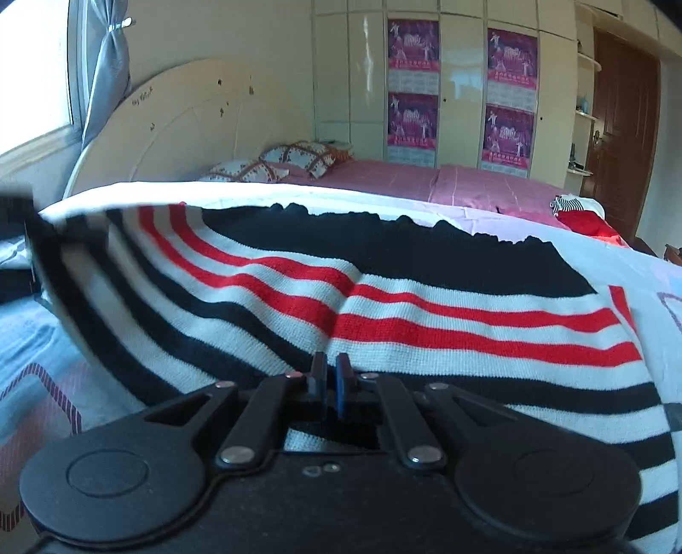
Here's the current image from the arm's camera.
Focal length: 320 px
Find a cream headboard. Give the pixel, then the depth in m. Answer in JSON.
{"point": [183, 128], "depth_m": 1.2}
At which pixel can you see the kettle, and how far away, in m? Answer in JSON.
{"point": null, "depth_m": null}
